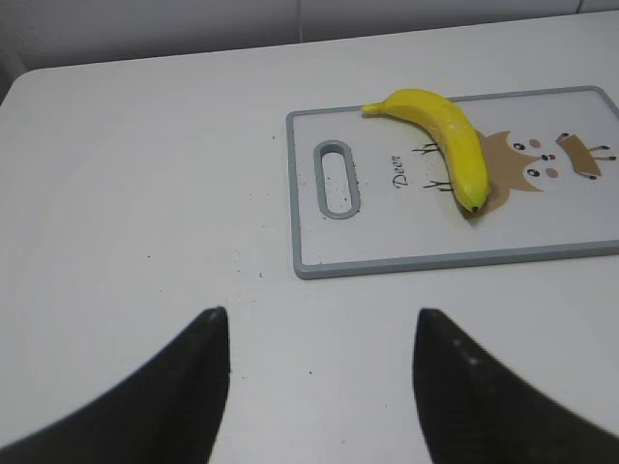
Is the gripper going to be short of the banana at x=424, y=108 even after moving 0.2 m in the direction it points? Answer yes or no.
yes

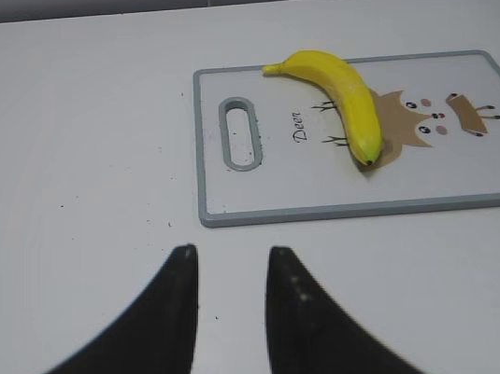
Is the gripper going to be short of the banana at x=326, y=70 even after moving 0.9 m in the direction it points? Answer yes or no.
no

